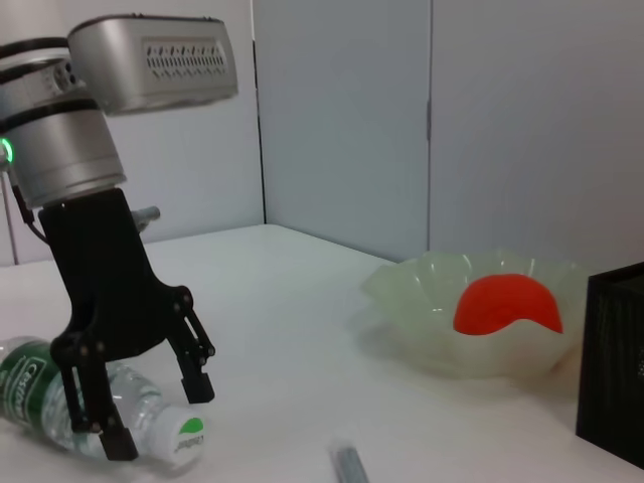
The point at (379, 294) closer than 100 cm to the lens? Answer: yep
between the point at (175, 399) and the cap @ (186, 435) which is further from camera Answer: Farther: the point at (175, 399)
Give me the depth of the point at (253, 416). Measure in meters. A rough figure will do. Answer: About 0.44 m.
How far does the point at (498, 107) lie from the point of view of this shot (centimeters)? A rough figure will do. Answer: Maybe 64 cm.
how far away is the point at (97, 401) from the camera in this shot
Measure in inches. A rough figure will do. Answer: Maybe 12 in.
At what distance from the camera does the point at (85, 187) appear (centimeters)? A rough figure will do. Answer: Estimated at 32 cm.
